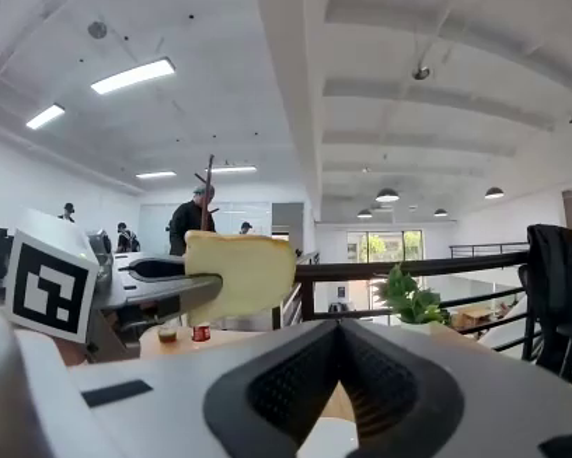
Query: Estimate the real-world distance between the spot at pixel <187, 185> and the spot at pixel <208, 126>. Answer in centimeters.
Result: About 227.4 centimeters, straight-line.
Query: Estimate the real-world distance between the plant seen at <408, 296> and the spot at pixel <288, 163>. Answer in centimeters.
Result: About 548.1 centimeters, straight-line.
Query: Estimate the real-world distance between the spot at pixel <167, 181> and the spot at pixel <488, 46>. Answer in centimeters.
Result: About 775.5 centimeters, straight-line.
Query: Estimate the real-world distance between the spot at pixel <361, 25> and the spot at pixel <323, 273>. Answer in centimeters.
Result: About 264.4 centimeters, straight-line.
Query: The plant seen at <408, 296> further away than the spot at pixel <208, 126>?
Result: No.
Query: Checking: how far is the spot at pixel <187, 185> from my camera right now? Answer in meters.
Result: It's about 6.149 meters away.
